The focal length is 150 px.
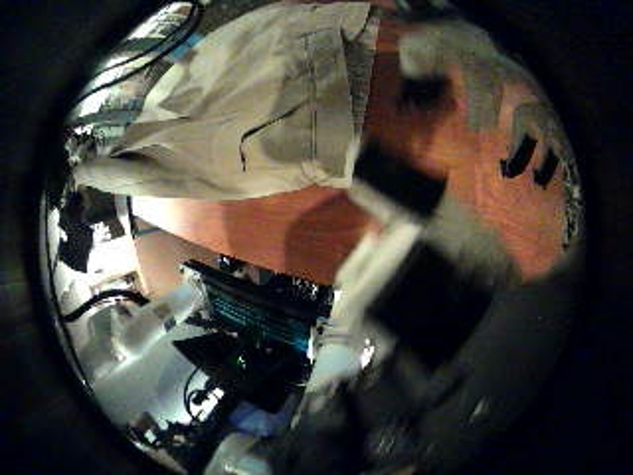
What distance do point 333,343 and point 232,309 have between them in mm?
279

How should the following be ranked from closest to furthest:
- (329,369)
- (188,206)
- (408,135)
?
(408,135) < (329,369) < (188,206)

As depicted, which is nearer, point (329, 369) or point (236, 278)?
point (329, 369)

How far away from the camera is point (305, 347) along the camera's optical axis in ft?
1.00

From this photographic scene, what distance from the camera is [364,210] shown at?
14.8cm

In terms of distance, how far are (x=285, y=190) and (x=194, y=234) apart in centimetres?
21.9

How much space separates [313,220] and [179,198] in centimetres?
29.5

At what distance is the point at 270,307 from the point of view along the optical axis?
0.30 m

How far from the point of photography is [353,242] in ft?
0.53

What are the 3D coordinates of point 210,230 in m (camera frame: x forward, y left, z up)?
(0.228, 0.173, 0.005)

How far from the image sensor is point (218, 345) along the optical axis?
1.213ft

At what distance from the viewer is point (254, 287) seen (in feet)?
1.10

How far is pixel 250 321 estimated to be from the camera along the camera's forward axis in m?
0.34

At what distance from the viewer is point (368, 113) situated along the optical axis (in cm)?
12.0

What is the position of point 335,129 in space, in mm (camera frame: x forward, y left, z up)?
(123, -23, 99)

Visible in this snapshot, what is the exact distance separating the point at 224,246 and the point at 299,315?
19.8 cm

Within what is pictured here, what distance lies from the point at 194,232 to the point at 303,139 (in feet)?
0.86

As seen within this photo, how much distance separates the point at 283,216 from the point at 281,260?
2.31 inches

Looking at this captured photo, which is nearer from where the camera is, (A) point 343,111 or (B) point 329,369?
(A) point 343,111

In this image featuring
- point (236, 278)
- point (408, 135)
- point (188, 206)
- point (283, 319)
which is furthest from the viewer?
point (236, 278)

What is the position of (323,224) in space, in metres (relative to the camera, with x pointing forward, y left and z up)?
(0.166, -0.014, 0.010)

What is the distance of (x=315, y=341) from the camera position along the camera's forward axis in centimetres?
27.6

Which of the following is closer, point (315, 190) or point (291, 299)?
point (315, 190)
